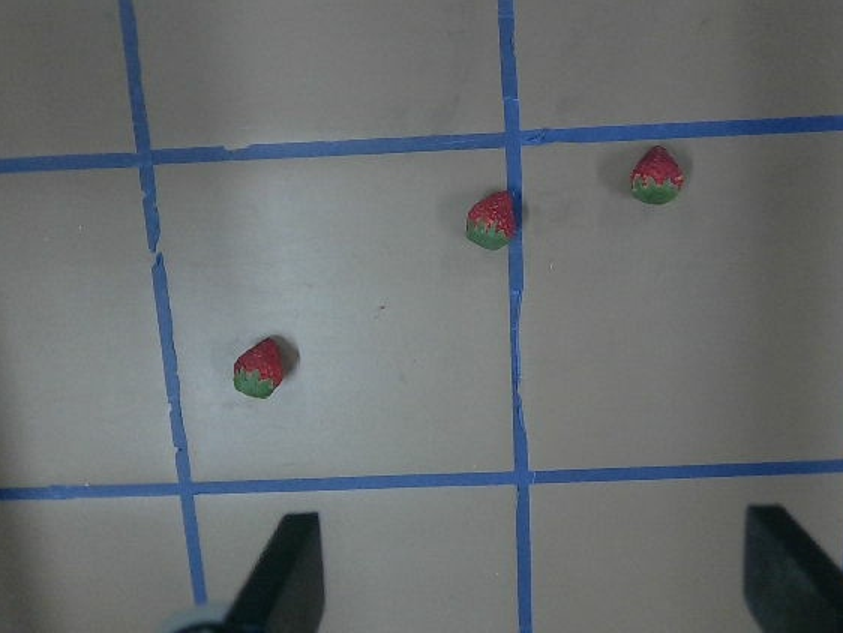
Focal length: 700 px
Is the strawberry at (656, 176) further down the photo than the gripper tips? No.
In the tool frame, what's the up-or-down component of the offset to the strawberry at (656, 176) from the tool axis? It's 9.0 cm up.
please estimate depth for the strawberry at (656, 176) It's roughly 42.8 cm from the lens.
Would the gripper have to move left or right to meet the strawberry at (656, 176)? Confirmed: right.
